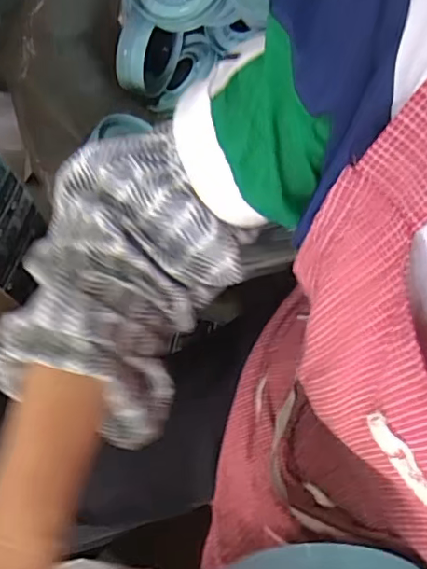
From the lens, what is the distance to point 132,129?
75.0 cm

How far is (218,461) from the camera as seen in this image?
0.50m

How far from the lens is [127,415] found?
0.30 m

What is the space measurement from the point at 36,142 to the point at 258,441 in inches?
15.93

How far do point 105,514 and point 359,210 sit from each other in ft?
1.16

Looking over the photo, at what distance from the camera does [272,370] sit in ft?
1.53

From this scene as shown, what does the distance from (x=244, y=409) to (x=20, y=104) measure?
401 mm

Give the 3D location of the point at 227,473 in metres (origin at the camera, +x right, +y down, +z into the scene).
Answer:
(0.011, 0.162, 0.494)

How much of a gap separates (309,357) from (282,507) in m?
0.17

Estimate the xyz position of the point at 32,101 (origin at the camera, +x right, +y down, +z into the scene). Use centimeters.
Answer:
(-20.2, -20.4, 61.6)

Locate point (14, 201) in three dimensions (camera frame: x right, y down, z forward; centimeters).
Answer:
(-20.4, -8.6, 56.9)

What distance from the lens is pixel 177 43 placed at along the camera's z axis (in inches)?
33.76

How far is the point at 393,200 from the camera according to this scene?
0.23 meters

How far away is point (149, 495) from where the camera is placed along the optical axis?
0.48 metres

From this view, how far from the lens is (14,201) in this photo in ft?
1.87

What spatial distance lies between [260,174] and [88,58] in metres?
0.55

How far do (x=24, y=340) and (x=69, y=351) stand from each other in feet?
0.10

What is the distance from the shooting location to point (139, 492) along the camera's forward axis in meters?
0.48
